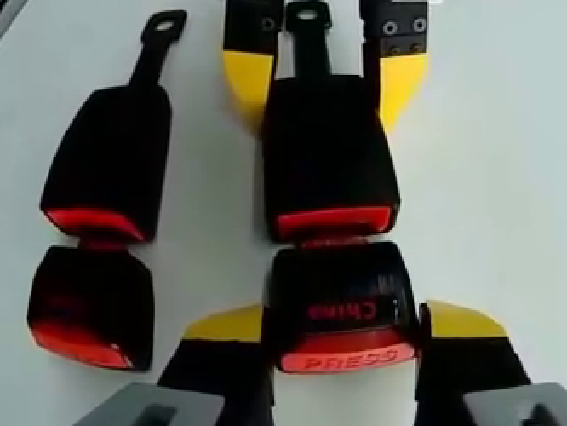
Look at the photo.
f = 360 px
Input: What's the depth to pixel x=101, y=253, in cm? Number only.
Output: 13.4
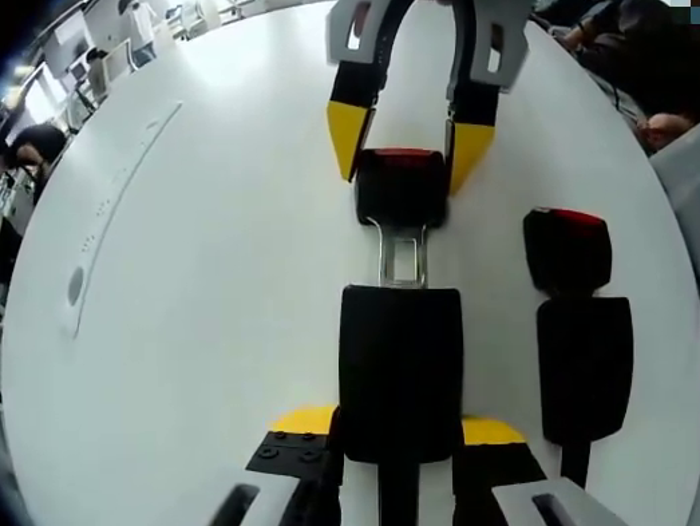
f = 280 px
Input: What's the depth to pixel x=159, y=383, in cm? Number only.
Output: 13.5
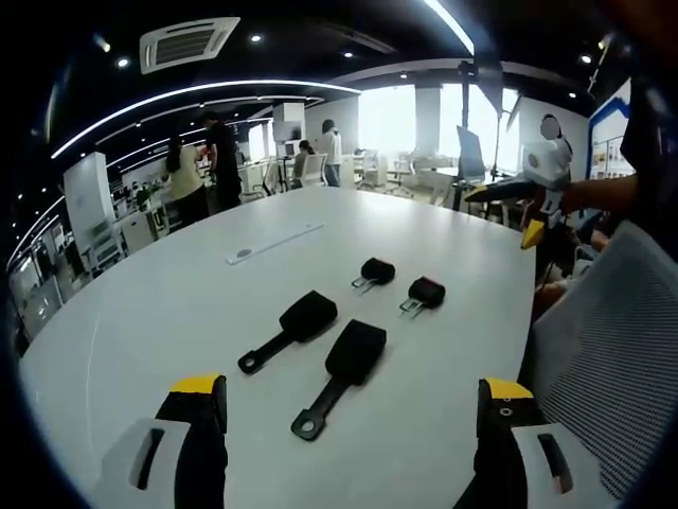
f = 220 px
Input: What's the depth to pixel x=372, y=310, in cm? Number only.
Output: 32.7
